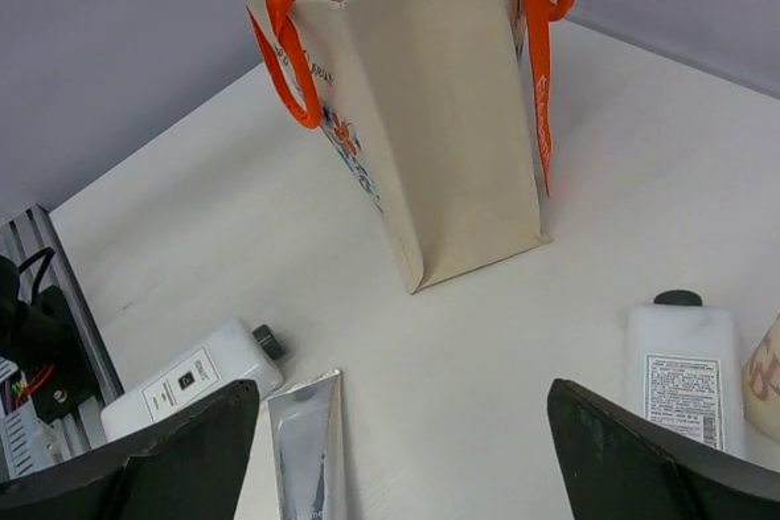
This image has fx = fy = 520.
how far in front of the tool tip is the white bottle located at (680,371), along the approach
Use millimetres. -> That'd be 128 millimeters.
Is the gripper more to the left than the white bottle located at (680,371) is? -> yes
